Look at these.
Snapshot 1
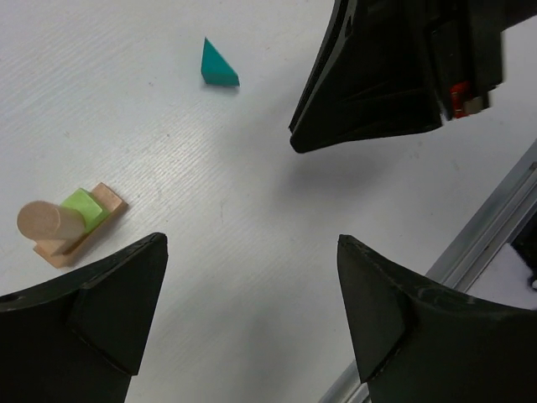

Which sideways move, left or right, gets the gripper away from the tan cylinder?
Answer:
right
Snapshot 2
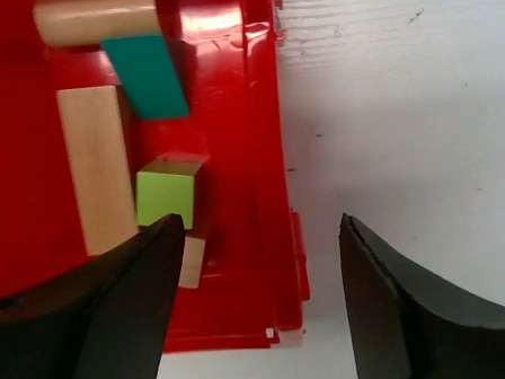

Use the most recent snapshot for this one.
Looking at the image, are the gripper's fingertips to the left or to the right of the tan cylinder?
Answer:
right
